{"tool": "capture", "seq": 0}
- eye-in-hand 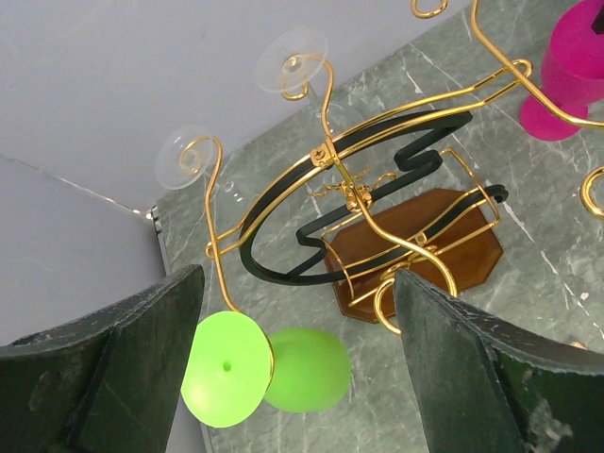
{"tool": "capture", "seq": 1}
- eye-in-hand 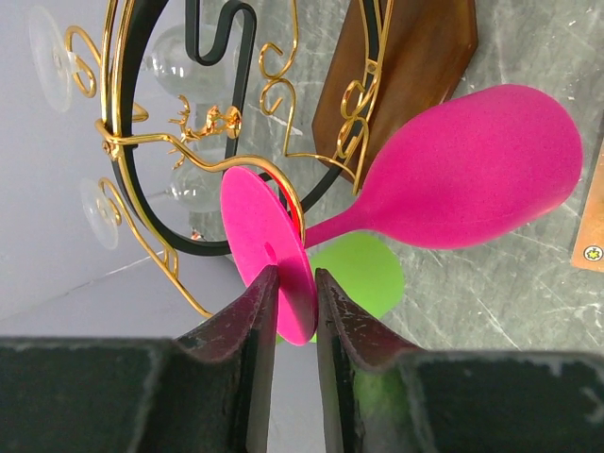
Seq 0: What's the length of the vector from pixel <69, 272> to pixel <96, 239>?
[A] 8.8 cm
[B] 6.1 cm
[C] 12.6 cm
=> A
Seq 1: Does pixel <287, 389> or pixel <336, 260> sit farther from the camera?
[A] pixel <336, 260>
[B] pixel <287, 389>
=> B
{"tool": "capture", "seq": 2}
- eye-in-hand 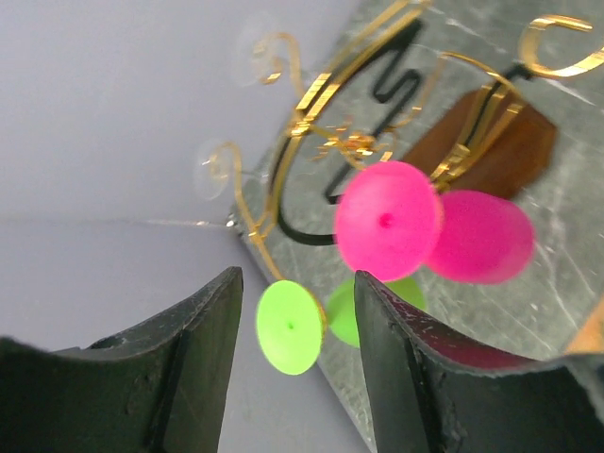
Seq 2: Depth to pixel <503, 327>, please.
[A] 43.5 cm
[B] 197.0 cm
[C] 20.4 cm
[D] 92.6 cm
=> A
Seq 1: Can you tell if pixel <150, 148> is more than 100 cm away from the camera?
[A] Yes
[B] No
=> B
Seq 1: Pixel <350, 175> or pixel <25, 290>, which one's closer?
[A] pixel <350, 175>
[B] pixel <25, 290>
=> A
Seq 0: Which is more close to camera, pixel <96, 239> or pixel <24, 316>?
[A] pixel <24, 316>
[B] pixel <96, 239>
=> A
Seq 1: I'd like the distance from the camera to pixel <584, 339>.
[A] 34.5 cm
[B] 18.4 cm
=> A
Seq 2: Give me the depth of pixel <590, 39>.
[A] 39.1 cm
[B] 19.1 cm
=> A
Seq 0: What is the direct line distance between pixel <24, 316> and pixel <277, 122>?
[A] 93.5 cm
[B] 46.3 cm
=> B
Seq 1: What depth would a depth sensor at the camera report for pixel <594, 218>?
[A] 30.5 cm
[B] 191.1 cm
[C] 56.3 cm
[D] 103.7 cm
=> A
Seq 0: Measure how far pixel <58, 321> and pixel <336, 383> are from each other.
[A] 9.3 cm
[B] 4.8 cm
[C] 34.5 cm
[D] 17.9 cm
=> C
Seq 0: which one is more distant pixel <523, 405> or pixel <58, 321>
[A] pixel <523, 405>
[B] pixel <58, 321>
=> B
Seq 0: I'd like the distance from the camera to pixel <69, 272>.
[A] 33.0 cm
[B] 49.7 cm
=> B
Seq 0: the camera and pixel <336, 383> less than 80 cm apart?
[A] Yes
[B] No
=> A
